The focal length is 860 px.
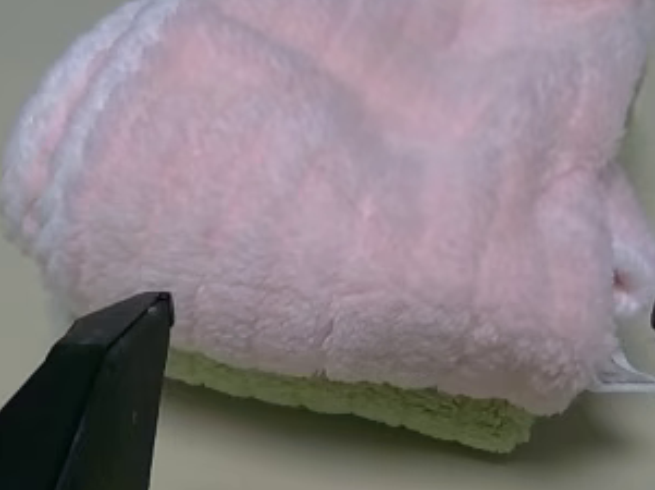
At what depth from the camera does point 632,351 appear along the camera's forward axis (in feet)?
0.759

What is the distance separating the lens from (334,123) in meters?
0.176

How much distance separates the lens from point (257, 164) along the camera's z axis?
16.8cm

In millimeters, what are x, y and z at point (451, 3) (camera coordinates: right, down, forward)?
(34, -66, 235)

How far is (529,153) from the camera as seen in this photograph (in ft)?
0.587

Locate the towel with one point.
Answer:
(355, 147)

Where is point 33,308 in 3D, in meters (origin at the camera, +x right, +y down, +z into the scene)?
(-0.088, 0.019, 0.256)

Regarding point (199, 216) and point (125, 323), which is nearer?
point (125, 323)

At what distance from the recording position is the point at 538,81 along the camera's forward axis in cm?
19.4

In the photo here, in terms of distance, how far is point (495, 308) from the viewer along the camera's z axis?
0.506 feet

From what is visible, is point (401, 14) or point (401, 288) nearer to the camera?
point (401, 288)

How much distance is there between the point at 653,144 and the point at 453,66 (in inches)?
5.08

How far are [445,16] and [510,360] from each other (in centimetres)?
11.0

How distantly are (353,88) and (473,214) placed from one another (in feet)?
0.162

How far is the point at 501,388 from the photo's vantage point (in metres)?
0.165

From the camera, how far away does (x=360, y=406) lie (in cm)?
20.1

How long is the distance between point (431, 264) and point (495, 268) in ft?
0.038

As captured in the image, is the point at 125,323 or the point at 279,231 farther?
the point at 279,231
